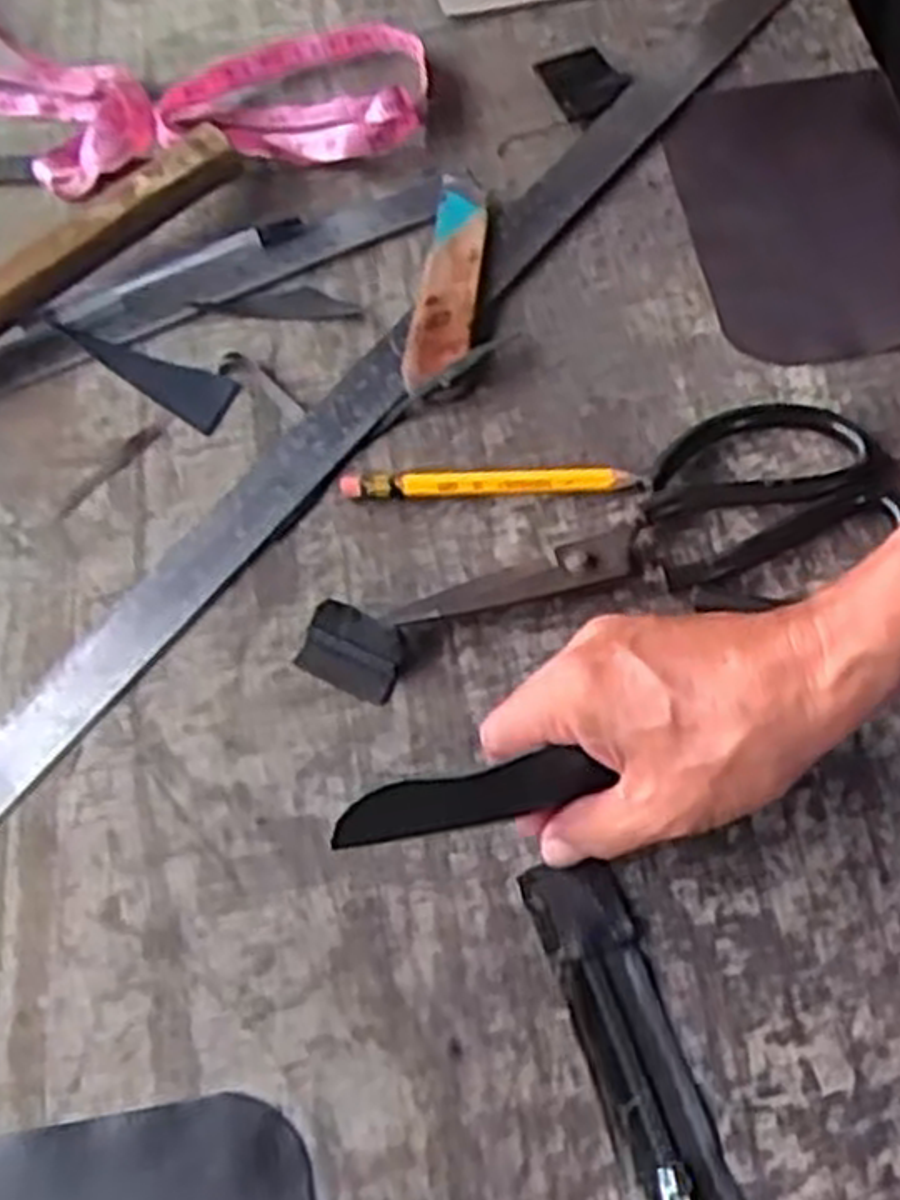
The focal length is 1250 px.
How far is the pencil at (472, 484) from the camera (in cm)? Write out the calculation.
Opposite edges: (338, 488), (641, 480)
Physical size across the line of sight ≈ 12.6 cm
Size in pixels = √((641 − 338)² + (488 − 480)²) = 303 px
Depth = focal length × physical size / size in pixels = 1250 × 12.6 / 303 = 52.0 cm
